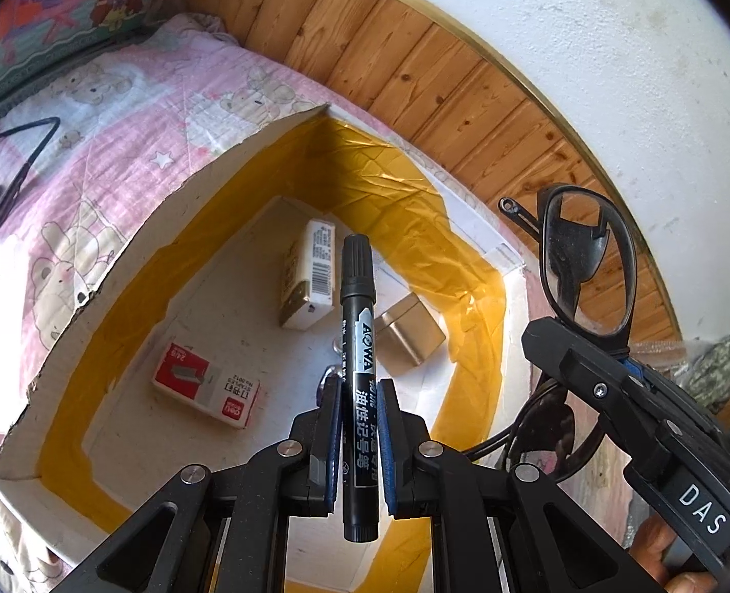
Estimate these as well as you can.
[INFO] measured distance the gold tin at (409,335) to the red staple box at (206,395) (mm): 158
[INFO] the red staple box at (206,395) distance from lens (mm): 178
[INFO] the white barcoded box at (311,273) vs the open cardboard box at (120,253) closest: open cardboard box
